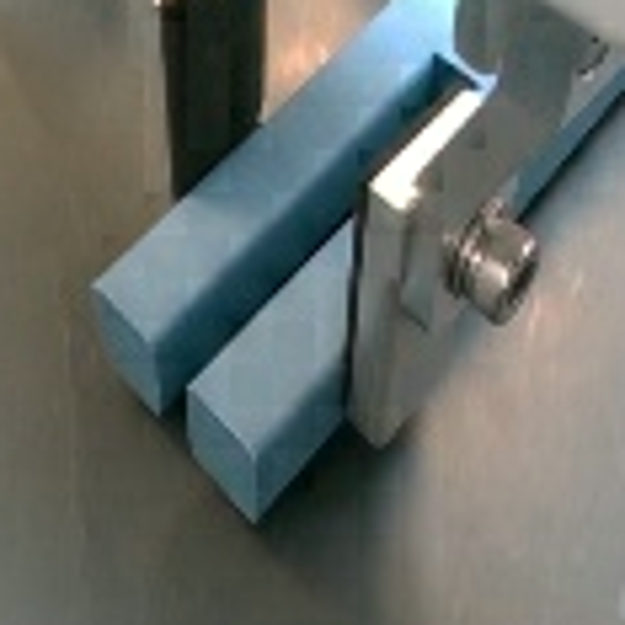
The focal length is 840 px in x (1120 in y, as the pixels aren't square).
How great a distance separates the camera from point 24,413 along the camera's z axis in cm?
14.7

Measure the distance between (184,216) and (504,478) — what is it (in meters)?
0.07

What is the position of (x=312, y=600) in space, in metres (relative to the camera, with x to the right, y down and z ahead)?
(0.000, 0.035, 0.133)

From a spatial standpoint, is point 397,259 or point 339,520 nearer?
point 397,259

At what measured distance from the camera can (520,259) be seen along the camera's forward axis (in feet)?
0.40

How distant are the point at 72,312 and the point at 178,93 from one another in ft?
0.12

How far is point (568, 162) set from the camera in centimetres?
18.8

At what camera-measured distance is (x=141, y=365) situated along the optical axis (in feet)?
0.48

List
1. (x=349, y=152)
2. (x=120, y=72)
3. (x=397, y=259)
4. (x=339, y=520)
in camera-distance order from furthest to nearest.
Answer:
(x=120, y=72)
(x=349, y=152)
(x=339, y=520)
(x=397, y=259)

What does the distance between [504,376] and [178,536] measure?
0.07 meters

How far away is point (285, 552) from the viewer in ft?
0.45

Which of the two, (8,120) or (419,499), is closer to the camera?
(419,499)

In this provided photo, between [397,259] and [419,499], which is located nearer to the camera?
[397,259]

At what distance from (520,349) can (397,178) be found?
5.6 centimetres

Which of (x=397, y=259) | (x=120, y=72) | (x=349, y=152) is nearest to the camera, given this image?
(x=397, y=259)

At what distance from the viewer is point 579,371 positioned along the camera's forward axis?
0.16m

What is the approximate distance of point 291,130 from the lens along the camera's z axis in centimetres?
16.6

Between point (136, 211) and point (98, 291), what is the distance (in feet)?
0.09

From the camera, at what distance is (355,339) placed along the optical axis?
0.450ft

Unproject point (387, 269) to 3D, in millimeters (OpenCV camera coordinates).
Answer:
(11, -4, 123)

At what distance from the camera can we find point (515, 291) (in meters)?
0.12

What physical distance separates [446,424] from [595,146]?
6.8cm

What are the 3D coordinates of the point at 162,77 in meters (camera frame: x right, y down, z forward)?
(-0.026, -0.030, 0.146)
